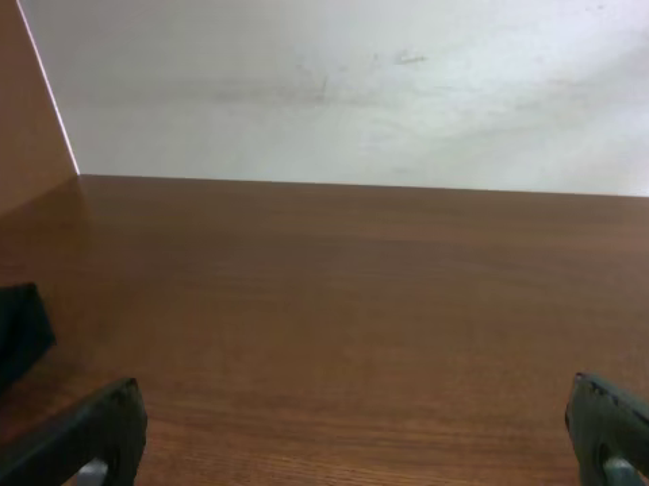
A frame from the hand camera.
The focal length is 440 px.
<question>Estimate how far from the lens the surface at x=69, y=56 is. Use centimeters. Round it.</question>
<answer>It's about 62 centimeters away.</answer>
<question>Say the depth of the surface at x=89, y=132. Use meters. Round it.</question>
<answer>Approximately 0.67 meters.</answer>
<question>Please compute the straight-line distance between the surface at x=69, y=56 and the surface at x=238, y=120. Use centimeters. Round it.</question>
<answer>Looks like 24 centimeters.</answer>
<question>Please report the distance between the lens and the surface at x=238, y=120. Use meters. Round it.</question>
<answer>It's about 0.62 meters away.</answer>
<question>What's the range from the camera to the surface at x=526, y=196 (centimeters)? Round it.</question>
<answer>Approximately 57 centimeters.</answer>
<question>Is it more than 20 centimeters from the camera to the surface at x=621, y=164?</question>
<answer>yep</answer>
